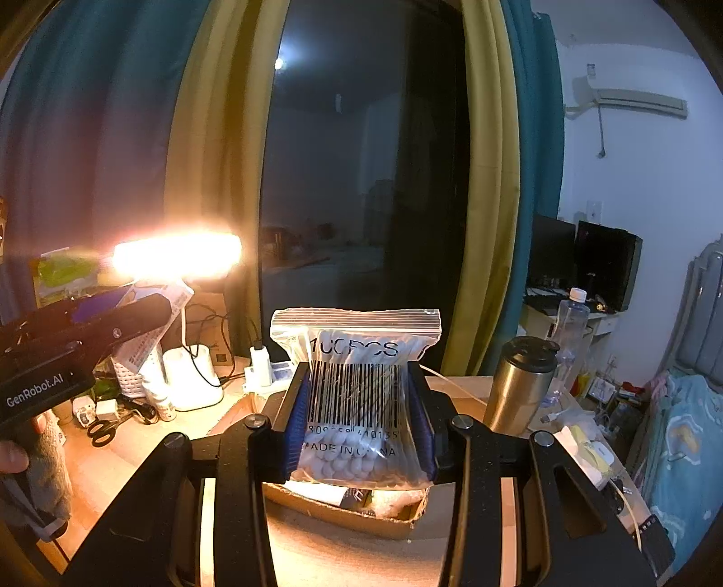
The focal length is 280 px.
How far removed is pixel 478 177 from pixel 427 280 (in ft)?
1.374

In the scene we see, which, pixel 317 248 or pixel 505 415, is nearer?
pixel 505 415

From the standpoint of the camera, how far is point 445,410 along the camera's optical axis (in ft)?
0.282

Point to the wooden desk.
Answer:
(136, 452)

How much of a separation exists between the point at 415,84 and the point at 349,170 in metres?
0.516

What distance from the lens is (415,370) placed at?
0.356 ft

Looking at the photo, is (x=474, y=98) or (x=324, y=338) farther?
(x=474, y=98)

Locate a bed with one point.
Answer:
(683, 434)

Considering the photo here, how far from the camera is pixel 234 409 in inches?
13.13

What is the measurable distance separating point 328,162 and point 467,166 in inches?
19.74

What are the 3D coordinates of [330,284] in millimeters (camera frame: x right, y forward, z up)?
(-88, 894, 35)

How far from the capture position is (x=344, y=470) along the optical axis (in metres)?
0.082

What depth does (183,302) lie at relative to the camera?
14.5 cm

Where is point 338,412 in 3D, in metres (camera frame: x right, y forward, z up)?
(-0.007, 0.100, -0.045)

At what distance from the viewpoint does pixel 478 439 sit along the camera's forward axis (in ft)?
0.217

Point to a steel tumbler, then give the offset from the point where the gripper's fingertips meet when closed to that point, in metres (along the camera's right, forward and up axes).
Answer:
(520, 384), offset (0.213, 0.179, -0.081)

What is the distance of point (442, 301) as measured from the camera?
1.009 m

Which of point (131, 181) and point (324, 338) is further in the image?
point (131, 181)

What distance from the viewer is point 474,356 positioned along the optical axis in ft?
3.224

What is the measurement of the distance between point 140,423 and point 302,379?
1.435 feet
